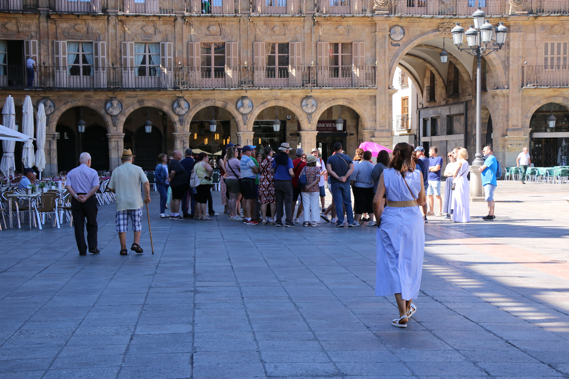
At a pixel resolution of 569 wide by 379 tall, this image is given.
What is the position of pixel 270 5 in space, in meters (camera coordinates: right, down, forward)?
(-0.68, -8.95, 28.16)

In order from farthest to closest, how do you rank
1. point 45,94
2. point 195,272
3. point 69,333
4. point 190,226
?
point 45,94, point 190,226, point 195,272, point 69,333

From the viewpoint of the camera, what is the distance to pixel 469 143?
3281 cm

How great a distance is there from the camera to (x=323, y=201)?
46.0 ft

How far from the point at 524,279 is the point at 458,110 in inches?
1117

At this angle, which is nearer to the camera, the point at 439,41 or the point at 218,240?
the point at 218,240

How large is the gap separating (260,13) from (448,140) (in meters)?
14.3

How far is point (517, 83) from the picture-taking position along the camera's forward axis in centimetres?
2953

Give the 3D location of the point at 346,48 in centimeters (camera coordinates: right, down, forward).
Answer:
(306, -699, 2870)

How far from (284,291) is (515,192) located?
16.8 m

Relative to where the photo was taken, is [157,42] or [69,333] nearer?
[69,333]

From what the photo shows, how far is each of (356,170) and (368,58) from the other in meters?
18.1

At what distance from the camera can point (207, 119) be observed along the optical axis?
30.9 metres

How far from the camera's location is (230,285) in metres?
6.63

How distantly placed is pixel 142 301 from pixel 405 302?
2.63m

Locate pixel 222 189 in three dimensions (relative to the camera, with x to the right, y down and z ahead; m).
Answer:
(-1.59, 0.00, 14.76)

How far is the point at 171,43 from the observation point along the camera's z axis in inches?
1096

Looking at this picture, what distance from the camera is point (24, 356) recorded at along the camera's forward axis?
14.0 feet

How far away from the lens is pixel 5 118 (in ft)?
54.2

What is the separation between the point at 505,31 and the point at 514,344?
15001 mm

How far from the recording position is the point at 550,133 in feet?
102

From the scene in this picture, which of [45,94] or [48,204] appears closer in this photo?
[48,204]

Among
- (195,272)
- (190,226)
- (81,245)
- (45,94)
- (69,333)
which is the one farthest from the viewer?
(45,94)
